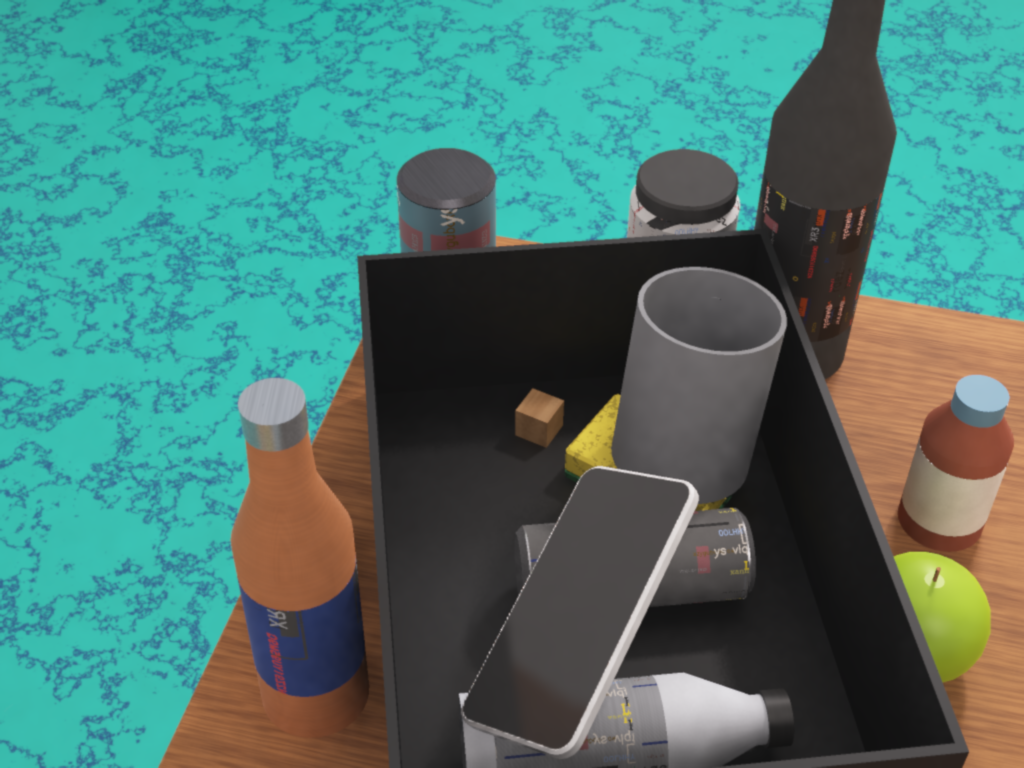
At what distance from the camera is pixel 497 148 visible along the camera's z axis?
8.679 ft

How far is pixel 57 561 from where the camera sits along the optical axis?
195.1 cm

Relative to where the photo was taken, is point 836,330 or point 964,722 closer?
point 964,722

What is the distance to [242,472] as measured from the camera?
2070mm

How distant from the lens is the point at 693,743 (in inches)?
28.75

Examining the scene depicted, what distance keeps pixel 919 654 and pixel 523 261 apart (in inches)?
13.95

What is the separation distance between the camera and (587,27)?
2.952 m

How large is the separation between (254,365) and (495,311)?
1353 millimetres

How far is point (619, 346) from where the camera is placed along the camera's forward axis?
3.176ft

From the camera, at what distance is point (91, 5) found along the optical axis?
9.826 ft

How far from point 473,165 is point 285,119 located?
182.6 cm

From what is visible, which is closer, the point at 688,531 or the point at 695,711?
the point at 695,711

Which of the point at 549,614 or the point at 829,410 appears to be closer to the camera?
the point at 549,614

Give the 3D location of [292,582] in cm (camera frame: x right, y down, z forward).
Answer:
(-10.5, 9.5, 69.0)

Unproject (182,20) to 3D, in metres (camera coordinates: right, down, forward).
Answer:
(-0.677, -0.747, 2.956)

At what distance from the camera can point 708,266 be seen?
92.7 centimetres

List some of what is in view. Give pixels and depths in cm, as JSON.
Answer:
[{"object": "mug", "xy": [695, 388], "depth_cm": 80.7}, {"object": "bottle", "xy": [958, 466], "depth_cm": 83.3}]

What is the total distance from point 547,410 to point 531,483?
50 mm
